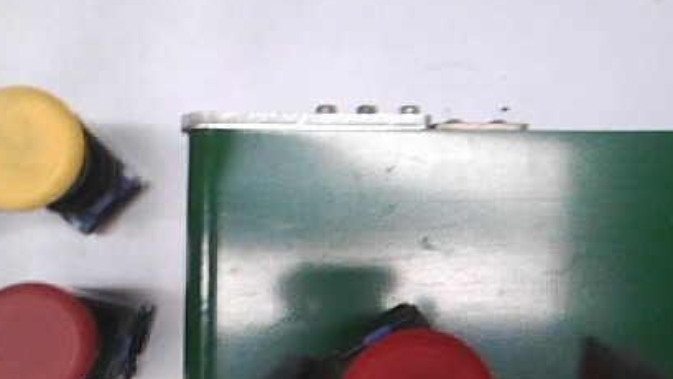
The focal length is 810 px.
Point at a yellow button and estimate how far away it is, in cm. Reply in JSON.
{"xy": [17, 149], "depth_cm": 24.8}
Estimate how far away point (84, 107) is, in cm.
32.2
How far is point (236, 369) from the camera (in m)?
0.26
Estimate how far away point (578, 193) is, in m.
0.27
